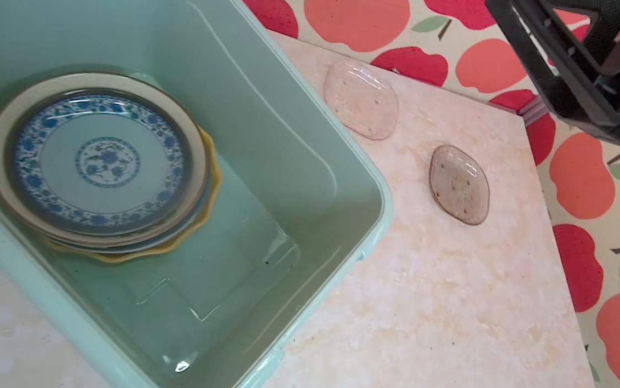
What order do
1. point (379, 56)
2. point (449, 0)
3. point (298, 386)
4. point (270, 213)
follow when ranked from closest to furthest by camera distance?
point (298, 386) → point (270, 213) → point (449, 0) → point (379, 56)

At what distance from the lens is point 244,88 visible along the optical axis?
415 millimetres

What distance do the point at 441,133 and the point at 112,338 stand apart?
63.6cm

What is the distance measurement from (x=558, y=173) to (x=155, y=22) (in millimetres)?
848

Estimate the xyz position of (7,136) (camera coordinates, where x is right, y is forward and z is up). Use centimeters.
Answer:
(-26.6, 38.2, 4.7)

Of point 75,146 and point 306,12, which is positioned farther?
point 306,12

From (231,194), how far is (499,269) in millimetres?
486

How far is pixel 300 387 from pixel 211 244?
0.193m

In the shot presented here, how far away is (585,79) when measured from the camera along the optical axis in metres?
0.137

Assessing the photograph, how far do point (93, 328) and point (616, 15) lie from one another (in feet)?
1.107

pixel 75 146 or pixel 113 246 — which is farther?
pixel 75 146

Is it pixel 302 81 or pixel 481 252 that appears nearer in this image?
pixel 302 81

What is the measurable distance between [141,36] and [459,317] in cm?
56.2

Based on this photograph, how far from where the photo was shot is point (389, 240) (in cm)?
56.6

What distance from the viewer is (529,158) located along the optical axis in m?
0.796

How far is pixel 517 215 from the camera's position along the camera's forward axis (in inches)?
27.85

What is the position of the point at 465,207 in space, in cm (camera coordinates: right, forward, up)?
(29.4, 65.4, -2.3)

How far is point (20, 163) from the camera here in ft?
1.258

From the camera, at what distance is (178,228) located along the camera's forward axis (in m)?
0.419

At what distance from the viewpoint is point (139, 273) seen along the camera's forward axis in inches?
17.04

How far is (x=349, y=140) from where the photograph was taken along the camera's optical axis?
14.08 inches

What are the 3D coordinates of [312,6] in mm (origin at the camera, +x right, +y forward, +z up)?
(9, 623, 289)

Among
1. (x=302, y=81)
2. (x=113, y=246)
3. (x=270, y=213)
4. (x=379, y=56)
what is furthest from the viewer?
(x=379, y=56)
